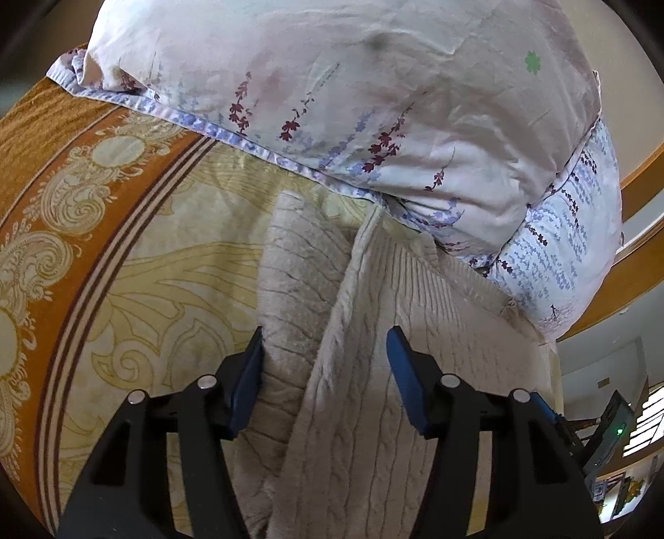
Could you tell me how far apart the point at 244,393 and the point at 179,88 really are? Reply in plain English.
Measured point to point, the point at 244,393 and the point at 179,88 are 0.189 m apart.
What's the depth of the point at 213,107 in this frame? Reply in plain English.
The distance from the camera to the point at 213,107 is 0.138 m.
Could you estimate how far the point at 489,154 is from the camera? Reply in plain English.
The camera is separated from the point at 489,154 by 0.181 m.
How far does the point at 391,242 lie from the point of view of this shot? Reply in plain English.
In camera coordinates, the point at 391,242 has a depth of 0.190 m.
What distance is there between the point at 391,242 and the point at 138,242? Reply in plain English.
distance from the point at 391,242 to the point at 138,242 is roughly 0.171 m
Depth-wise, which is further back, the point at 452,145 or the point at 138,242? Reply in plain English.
Of the point at 452,145 and the point at 138,242, the camera is farther from the point at 452,145.
